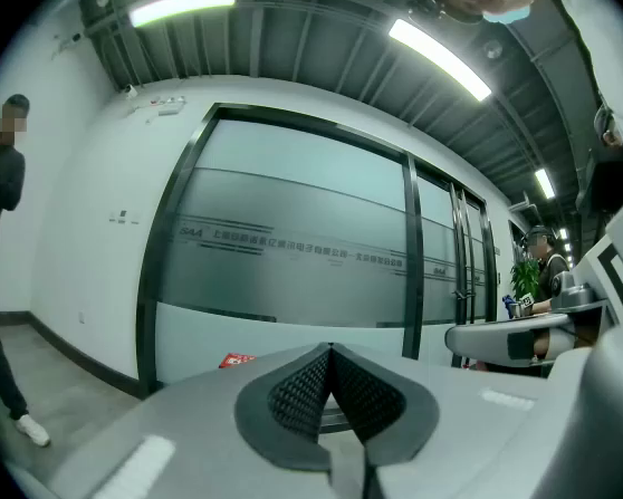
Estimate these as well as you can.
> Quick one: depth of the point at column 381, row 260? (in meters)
1.31
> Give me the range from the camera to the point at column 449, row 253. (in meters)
1.55
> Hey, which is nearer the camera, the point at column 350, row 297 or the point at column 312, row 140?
point at column 350, row 297
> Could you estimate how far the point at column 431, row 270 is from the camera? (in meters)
1.43
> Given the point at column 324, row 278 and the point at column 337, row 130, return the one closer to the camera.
point at column 324, row 278
